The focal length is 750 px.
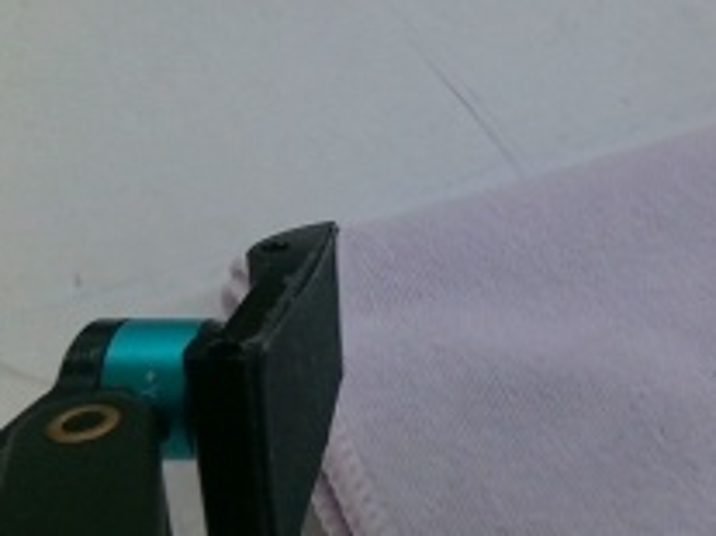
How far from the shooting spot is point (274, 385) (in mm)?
75

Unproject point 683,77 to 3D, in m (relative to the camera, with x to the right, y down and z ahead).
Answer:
(0.122, -0.072, 0.267)

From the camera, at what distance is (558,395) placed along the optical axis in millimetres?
166

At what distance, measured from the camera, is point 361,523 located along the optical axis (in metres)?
0.14

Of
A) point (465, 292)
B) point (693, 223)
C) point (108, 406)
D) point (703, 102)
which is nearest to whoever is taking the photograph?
point (108, 406)

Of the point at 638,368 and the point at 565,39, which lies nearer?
the point at 638,368

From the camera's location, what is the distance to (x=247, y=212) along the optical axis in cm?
19.2

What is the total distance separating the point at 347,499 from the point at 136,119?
12.0 centimetres

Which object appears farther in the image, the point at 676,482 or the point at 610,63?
the point at 610,63

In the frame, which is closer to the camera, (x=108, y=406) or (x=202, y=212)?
(x=108, y=406)

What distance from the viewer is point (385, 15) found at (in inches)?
10.22

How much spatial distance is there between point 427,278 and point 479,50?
4.40 inches

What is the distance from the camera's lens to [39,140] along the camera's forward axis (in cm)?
19.8

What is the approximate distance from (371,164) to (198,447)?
0.477 feet

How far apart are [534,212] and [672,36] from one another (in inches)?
5.63

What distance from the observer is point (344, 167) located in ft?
0.68

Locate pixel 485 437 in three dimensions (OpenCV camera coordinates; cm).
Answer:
(2.7, 3.6, 15.8)

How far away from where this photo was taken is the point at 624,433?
164 millimetres

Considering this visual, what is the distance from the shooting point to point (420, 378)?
0.16 metres

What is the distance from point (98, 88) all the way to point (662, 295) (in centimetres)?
16.2

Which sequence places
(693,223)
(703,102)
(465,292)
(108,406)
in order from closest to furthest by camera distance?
(108,406), (465,292), (693,223), (703,102)

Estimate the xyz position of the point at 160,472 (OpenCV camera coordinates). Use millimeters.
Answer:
(-16, 16, 64)

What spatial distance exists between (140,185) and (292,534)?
0.434ft
